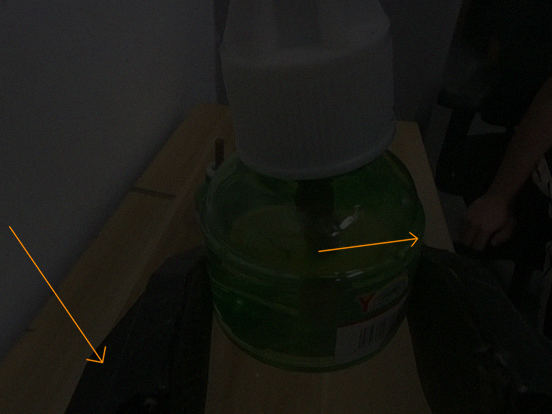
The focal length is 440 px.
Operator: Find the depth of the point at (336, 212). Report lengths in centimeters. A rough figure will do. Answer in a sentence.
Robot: The camera depth at the point at (336, 212) is 7 cm.
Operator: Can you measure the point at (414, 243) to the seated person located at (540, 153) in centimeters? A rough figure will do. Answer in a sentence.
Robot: The real-world distance between the point at (414, 243) and the seated person located at (540, 153) is approximately 87 cm.
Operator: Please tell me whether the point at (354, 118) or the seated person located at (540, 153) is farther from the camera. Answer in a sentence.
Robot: As for the point at (354, 118) and the seated person located at (540, 153), the farther away is the seated person located at (540, 153).
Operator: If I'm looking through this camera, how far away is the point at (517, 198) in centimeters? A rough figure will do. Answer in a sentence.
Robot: The point at (517, 198) appears at a camera distance of 85 cm.
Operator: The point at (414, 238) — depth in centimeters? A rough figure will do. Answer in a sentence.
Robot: Looking through the camera, the point at (414, 238) is about 8 cm away.
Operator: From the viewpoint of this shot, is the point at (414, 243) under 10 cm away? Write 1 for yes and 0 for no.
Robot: 1
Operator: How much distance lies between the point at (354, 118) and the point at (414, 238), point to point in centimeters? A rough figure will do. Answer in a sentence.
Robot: Measured point to point, the point at (354, 118) and the point at (414, 238) are 3 cm apart.
